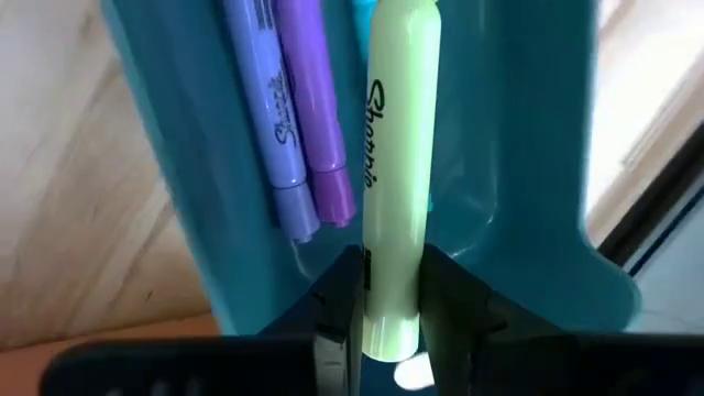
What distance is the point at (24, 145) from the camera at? It's roughly 0.14 m from the lens.
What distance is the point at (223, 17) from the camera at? It's roughly 0.13 m from the lens.
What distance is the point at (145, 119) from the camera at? It's roughly 0.08 m from the lens.
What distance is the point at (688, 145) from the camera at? It's roughly 0.21 m from the lens.
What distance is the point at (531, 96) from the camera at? It's roughly 0.15 m from the lens.
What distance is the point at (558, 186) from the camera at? It's roughly 0.15 m from the lens.
